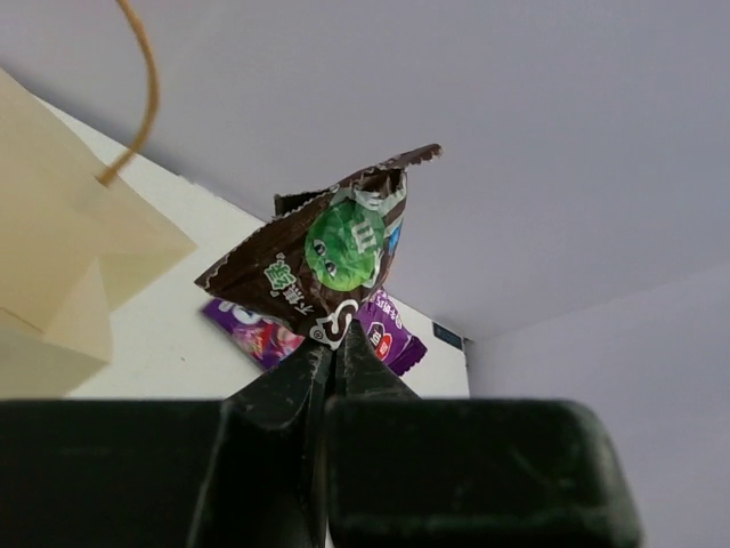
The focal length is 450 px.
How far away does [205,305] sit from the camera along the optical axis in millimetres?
560

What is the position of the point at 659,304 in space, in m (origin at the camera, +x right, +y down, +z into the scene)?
(0.547, 0.046, 0.799)

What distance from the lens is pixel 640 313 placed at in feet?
2.679

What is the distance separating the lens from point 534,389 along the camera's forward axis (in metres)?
0.902

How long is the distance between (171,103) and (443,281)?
530 millimetres

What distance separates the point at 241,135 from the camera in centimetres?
56.1

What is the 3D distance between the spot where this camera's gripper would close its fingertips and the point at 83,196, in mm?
182

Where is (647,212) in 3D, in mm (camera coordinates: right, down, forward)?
(432, -97, 658)

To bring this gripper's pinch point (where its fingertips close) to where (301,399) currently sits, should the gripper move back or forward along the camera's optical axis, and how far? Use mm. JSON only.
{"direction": "back", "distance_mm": 68}

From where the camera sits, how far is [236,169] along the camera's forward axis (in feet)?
2.002

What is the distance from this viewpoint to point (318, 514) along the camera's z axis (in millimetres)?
74

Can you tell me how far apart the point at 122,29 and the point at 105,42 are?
2.9 cm

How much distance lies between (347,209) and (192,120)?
50.7cm

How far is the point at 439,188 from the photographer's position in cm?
63.1

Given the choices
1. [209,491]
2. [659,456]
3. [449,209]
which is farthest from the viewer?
[659,456]

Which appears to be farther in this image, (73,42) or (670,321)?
(670,321)

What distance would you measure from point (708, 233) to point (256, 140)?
701 mm

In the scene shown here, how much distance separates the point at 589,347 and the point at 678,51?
55.6 centimetres

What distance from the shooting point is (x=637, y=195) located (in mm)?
631

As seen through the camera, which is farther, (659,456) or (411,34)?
(659,456)

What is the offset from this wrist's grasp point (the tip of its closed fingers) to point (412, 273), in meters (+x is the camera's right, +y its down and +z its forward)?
(0.106, -0.026, 0.660)

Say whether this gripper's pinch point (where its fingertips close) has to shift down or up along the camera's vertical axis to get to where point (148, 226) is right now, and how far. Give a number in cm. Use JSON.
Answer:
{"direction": "up", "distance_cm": 4.8}

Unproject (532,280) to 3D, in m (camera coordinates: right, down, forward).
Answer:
(0.322, 0.003, 0.818)

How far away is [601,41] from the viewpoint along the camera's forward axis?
0.451 meters

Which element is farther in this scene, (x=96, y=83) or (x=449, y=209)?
(x=449, y=209)

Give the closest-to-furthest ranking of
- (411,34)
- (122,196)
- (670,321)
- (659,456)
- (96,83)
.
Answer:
(122,196) → (411,34) → (96,83) → (659,456) → (670,321)
